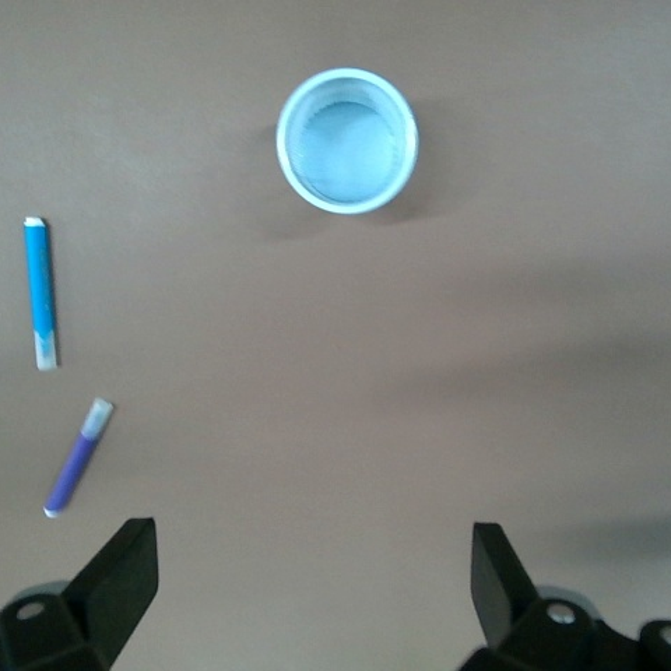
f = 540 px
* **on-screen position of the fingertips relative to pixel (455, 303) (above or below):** Below.
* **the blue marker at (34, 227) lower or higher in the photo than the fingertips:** Higher.
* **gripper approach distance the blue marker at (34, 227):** 30.8 centimeters.
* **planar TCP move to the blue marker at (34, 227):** 25.8 centimeters left, then 11.9 centimeters up.
